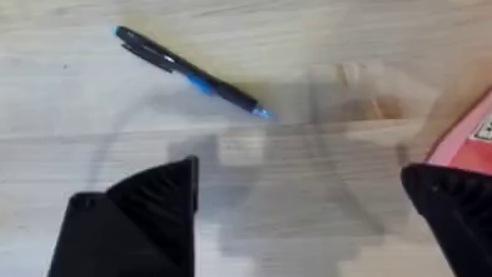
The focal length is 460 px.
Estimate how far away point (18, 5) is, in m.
0.385
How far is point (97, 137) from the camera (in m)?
0.380
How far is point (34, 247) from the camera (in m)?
0.386
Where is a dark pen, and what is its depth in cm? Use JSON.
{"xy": [139, 44], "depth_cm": 37.1}
